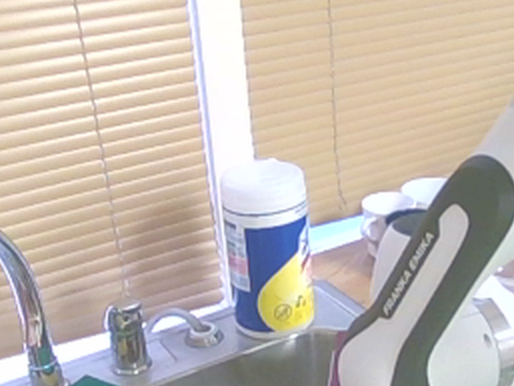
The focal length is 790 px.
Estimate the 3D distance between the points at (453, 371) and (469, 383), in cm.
2.3
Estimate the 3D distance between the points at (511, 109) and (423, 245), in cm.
11.5
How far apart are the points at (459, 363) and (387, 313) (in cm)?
7.3
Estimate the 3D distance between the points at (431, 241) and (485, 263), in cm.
4.6
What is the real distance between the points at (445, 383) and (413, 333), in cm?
5.5
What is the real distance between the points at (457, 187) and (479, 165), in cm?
2.2
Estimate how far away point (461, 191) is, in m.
0.546
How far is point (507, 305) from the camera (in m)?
0.674
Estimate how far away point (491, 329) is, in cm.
65.2
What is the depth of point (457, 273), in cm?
55.3
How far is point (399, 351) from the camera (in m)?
0.603
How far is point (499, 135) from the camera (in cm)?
54.8
